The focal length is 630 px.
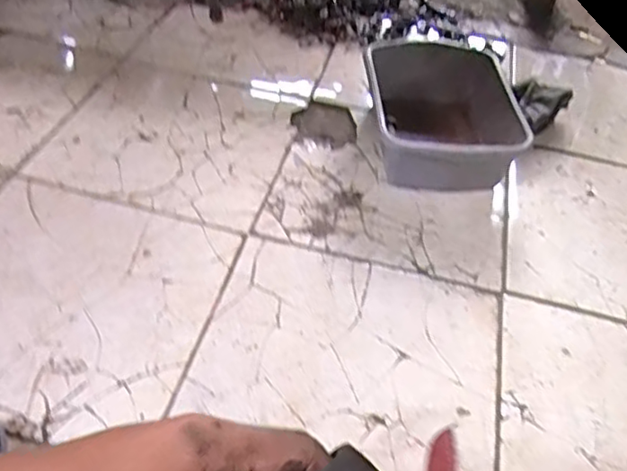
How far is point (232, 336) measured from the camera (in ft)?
2.831

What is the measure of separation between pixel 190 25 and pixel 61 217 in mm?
630

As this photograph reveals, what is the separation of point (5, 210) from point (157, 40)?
1.938 ft

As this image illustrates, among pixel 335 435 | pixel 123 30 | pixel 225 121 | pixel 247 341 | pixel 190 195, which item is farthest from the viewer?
pixel 123 30

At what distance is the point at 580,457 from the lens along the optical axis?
778mm

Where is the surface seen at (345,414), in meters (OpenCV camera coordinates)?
(0.040, 0.226, 0.797)

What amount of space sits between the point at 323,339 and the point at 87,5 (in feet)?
3.262

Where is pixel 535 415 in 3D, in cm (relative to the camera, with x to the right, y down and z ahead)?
(28.6, 23.2, 81.5)

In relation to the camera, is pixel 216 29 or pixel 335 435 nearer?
pixel 335 435

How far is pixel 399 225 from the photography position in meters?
1.044

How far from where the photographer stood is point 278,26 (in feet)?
4.746

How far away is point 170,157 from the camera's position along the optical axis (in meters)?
1.128

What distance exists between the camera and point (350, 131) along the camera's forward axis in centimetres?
121.9

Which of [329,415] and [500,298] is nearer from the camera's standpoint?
[329,415]

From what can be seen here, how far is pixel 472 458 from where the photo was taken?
77.4cm

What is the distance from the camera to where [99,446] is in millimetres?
213

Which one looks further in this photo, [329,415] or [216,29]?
[216,29]

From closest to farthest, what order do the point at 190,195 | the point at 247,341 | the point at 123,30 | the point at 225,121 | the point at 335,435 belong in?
the point at 335,435 → the point at 247,341 → the point at 190,195 → the point at 225,121 → the point at 123,30

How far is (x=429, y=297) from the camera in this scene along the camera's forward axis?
945mm

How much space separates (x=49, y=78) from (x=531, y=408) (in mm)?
1045

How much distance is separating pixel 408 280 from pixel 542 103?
1.720 ft

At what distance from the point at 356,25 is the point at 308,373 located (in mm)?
916

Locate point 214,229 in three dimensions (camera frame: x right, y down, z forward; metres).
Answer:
(-0.159, -0.009, 1.012)
